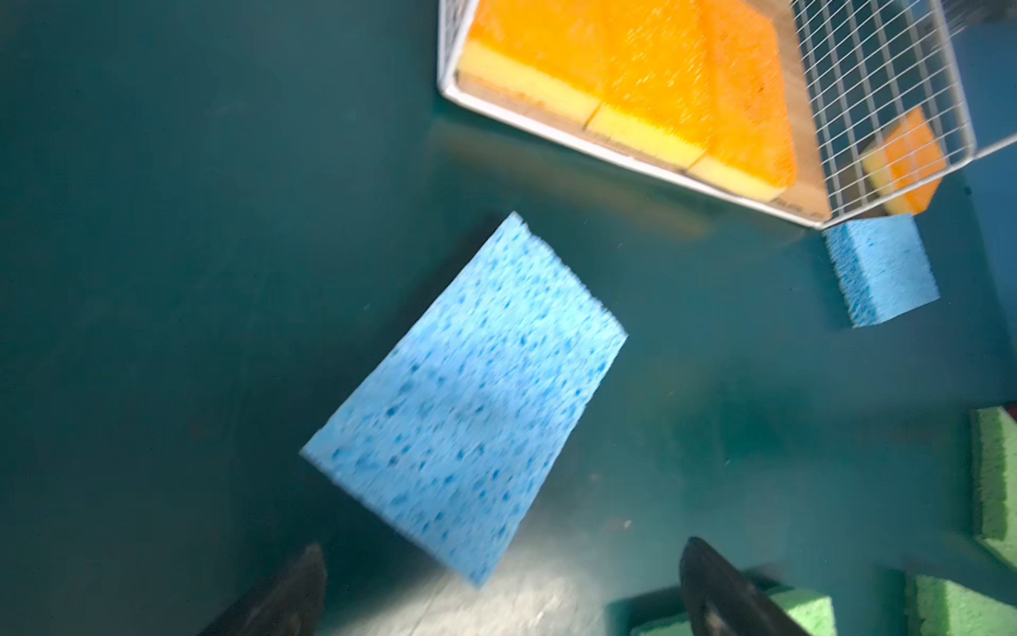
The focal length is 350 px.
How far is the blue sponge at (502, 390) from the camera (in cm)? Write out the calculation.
Physical span ≈ 11.8 cm
Opposite edges: (387, 522), (589, 293)
Span in the image = √((589 - 387)² + (522 - 293)²) = 305 px
Depth = focal length × physical span / span in the image = 350 × 11.8 / 305 = 13.5 cm
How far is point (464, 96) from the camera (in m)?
0.163
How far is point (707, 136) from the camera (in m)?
0.189
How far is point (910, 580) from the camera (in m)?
0.248
